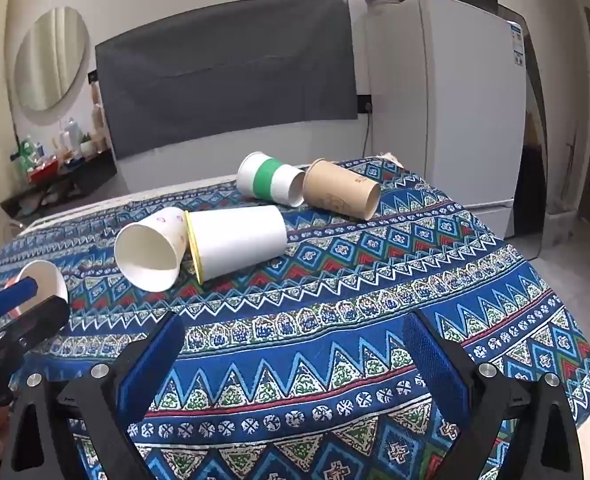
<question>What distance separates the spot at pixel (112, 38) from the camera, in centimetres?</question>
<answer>75.5</answer>
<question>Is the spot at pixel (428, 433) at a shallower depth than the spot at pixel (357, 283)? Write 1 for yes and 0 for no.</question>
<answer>1</answer>
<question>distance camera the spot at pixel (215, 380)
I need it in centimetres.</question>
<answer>16.9</answer>
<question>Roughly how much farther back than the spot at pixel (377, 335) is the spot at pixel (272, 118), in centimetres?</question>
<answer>89.3</answer>
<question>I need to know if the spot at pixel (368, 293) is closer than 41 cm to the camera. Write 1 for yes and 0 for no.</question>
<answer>1</answer>
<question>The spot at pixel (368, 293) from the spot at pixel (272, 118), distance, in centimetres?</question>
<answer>103.7</answer>
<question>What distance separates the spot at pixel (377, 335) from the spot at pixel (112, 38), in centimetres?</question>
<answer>143.9</answer>
